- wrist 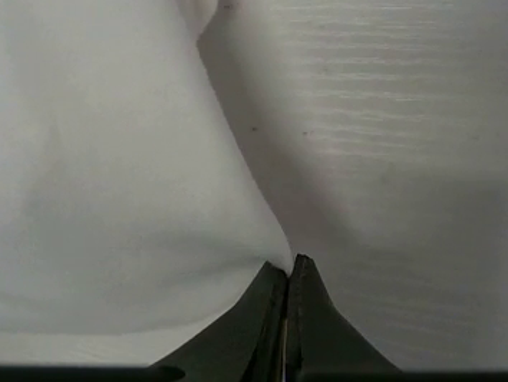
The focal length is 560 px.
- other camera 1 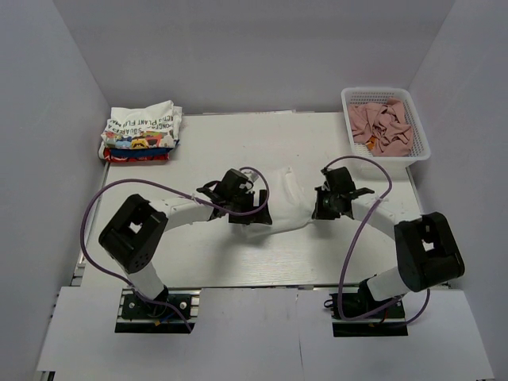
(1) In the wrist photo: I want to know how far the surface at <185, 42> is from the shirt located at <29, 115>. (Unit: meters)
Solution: about 0.057m
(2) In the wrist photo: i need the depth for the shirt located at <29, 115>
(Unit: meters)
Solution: about 0.172m
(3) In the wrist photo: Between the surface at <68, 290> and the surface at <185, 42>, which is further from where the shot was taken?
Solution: the surface at <68, 290>
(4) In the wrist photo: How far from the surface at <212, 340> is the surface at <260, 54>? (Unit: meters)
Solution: about 0.076m
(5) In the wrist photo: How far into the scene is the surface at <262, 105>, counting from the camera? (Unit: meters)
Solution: about 0.144m
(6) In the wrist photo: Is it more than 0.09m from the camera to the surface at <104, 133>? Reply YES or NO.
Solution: YES
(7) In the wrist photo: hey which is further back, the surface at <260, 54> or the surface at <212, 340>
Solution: the surface at <260, 54>
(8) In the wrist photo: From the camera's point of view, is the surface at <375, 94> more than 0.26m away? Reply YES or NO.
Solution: NO
